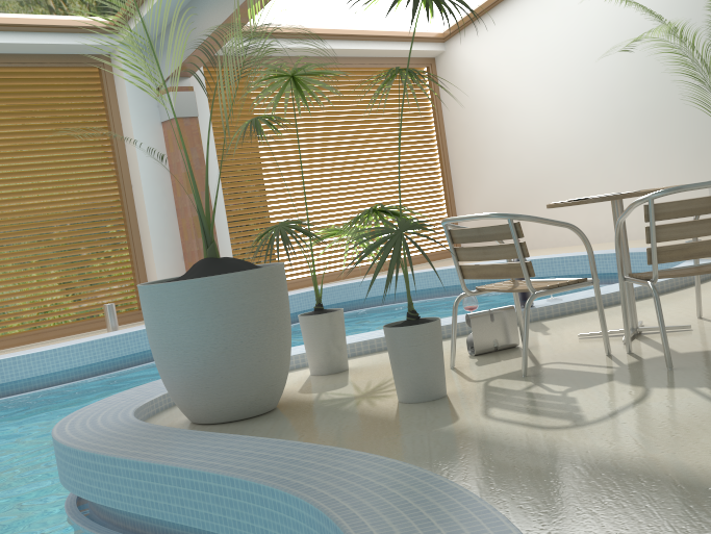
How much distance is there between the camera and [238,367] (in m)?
3.88

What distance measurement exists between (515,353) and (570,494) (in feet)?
7.56

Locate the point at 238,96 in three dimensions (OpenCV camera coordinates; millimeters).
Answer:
(-1486, -2175, 11835)

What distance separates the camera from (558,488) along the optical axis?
96.6 inches

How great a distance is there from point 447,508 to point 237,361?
1.84m

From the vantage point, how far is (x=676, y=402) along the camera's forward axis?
3.19 meters

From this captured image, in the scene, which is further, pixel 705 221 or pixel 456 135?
pixel 456 135

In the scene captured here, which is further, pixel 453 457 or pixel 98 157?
pixel 98 157

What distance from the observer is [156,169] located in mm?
10417

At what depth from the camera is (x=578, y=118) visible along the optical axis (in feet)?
40.1

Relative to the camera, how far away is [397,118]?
44.7 ft

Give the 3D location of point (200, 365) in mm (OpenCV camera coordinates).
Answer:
(-650, 415, 3862)

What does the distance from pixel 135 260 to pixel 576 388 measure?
7.59 metres

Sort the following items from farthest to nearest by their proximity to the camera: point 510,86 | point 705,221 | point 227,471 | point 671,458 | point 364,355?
point 510,86, point 364,355, point 705,221, point 227,471, point 671,458

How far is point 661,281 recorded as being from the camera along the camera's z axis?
6.19m

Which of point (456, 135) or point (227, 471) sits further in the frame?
point (456, 135)

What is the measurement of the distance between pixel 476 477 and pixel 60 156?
8.50 m

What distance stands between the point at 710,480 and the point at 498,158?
11224 mm

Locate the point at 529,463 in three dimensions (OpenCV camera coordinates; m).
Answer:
(0.52, 0.58, 2.72)

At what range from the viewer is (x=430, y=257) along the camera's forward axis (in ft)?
44.6

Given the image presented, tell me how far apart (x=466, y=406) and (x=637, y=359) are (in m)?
0.92

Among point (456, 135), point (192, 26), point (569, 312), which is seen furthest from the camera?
point (456, 135)

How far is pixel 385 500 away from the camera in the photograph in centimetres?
231
